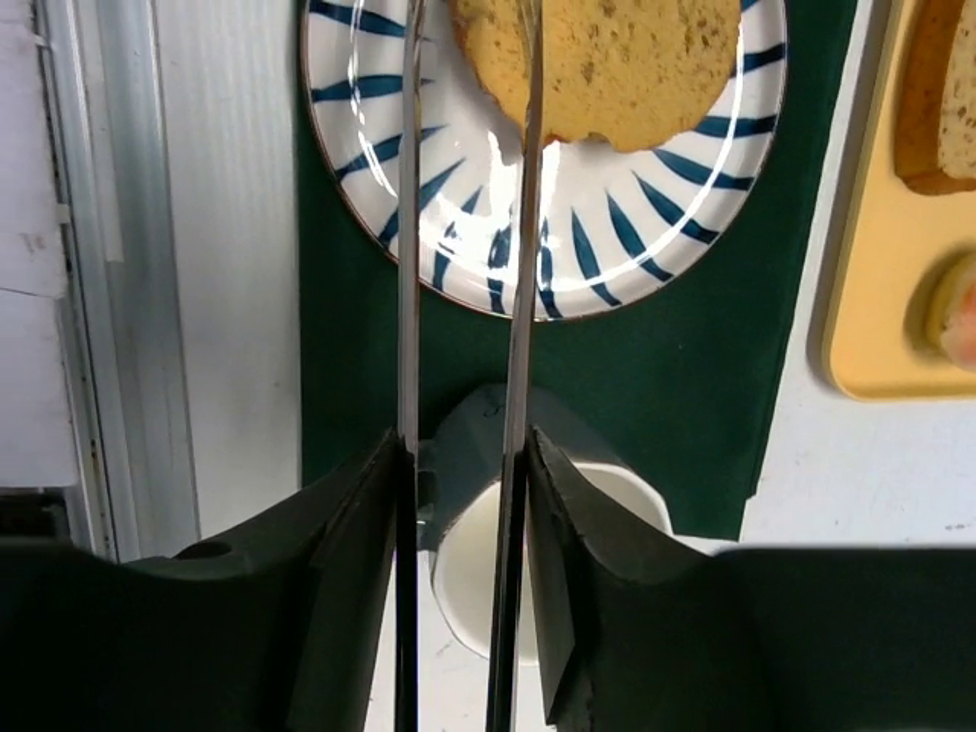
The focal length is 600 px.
What's the horizontal offset of the plate at x=629, y=217 from the tool tip in this view (inches)? 2.7 right
How much more must the gripper move forward for its fingers to be level with the plate at x=629, y=217 (inches)? Number only. 5.8
Give the horizontal offset in the image from the fingertips to the yellow tray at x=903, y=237. Measure in inches. 9.0 right
Does the TCP fall short of the yellow tray after 10 inches along its heading? nope
